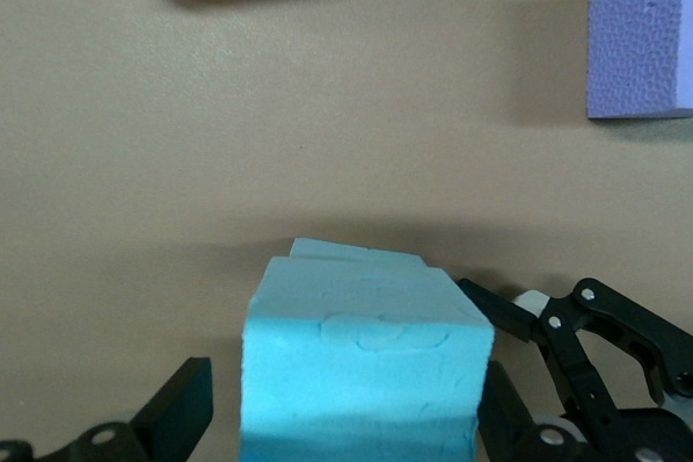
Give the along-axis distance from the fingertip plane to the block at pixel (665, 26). Roughly 1.7 centimetres
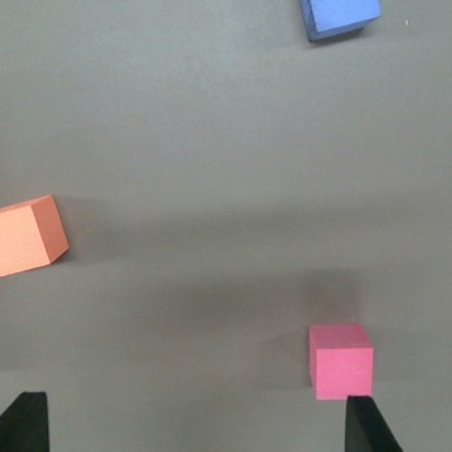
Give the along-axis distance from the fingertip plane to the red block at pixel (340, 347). Roughly 35.3 centimetres
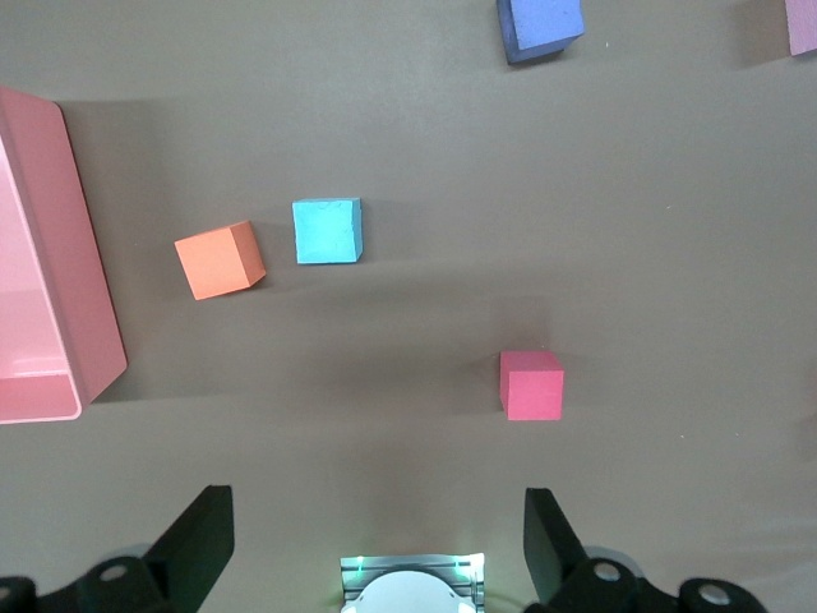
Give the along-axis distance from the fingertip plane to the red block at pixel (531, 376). Roughly 36.5 centimetres
